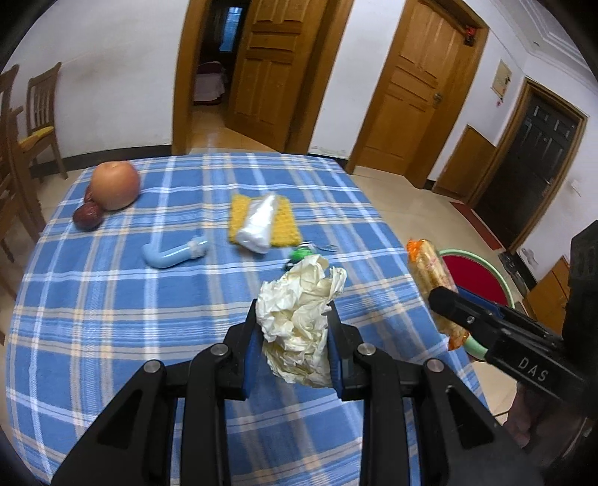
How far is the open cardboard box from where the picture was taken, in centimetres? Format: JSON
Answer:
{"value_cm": null}
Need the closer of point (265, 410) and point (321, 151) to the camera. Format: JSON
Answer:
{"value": "point (265, 410)"}
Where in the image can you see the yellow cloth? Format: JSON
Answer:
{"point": [289, 224]}
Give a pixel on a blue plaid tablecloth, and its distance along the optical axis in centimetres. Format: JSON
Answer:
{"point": [112, 317], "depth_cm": 15.5}
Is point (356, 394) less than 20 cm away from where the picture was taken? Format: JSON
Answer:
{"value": true}
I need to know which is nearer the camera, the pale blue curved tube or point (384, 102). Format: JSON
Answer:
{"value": "pale blue curved tube"}
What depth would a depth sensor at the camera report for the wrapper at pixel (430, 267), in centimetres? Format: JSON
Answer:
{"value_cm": 15.0}
